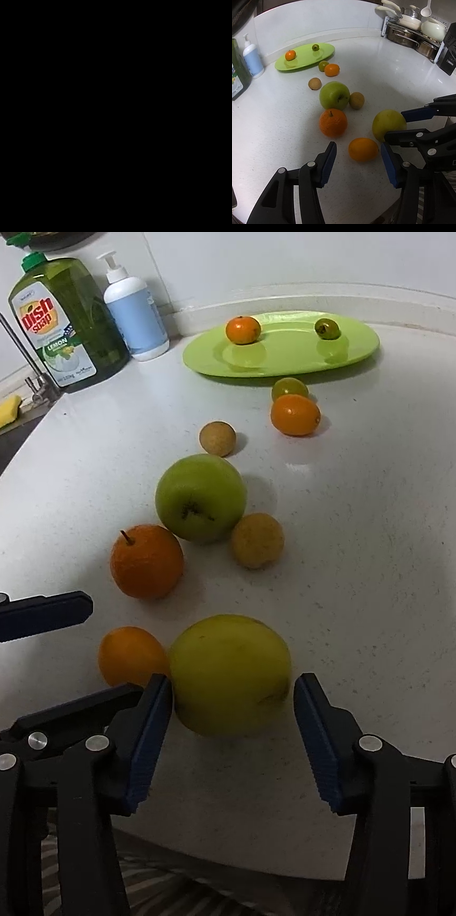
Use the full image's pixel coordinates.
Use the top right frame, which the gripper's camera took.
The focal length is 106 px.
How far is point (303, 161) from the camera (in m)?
0.13
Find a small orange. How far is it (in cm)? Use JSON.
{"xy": [363, 149], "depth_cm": 12.1}
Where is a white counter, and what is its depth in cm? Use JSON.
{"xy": [394, 82], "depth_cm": 25.0}
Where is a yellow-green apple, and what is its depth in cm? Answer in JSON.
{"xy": [388, 124], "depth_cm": 12.7}
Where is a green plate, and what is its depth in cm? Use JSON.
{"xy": [325, 50], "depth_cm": 31.5}
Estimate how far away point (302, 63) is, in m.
0.27
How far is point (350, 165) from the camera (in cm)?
13.5
